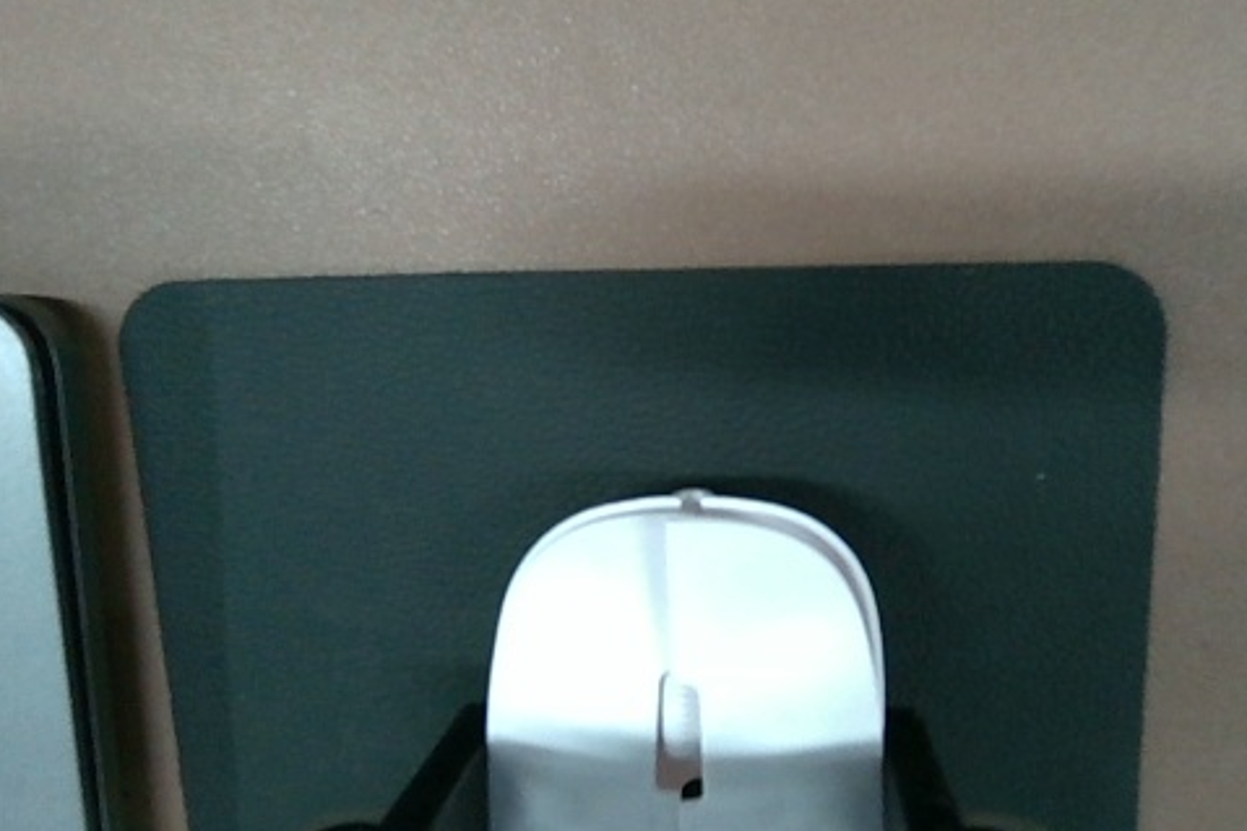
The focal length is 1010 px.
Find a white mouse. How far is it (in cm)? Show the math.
Pixel: (683, 722)
Edge pixels: (490, 756), (881, 756)
Span in the image = 881 - 490 = 391 px
Real span ≈ 5.3 cm
Distance from the camera = focal length × real span / span in the image = 1010 × 5.3 / 391 = 13.7 cm
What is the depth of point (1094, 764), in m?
0.164
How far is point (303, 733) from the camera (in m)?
0.170
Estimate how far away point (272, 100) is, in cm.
15.1
